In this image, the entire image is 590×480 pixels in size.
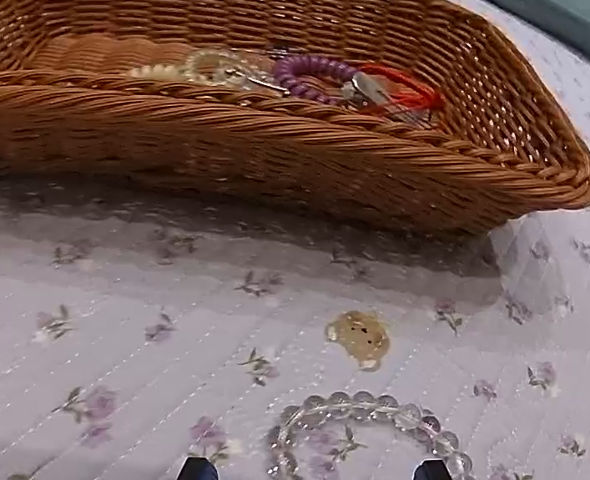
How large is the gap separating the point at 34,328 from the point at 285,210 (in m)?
0.108

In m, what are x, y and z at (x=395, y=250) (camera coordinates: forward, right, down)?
(0.209, 0.041, 0.004)

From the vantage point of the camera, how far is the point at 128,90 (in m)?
0.142

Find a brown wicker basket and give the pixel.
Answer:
(246, 151)

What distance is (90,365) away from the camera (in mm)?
135

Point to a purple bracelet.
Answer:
(304, 70)

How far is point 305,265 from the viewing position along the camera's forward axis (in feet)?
0.622

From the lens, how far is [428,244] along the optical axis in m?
0.218

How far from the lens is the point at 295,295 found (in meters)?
0.177

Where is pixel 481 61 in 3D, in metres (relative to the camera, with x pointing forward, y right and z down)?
(0.276, 0.105, -0.108)

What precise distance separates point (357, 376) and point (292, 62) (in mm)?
163

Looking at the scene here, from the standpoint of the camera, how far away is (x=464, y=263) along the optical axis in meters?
0.214

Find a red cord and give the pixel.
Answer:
(402,88)

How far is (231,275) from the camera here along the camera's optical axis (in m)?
0.177

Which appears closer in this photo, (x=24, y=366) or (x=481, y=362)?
(x=24, y=366)

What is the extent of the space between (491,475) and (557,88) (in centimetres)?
46.1

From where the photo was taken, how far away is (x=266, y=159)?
0.570 ft

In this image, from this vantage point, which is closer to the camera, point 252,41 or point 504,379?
point 504,379

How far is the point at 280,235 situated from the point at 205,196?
0.034 m

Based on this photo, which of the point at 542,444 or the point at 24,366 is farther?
the point at 542,444
